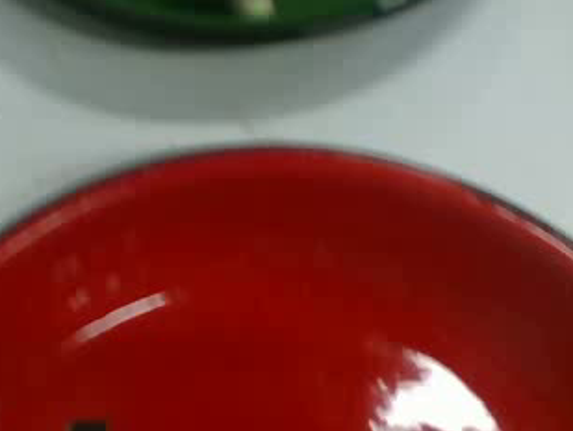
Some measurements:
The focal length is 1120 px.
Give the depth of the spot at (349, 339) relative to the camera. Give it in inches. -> 12.7
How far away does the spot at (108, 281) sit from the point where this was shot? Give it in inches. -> 12.3
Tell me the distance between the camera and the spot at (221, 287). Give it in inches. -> 12.6
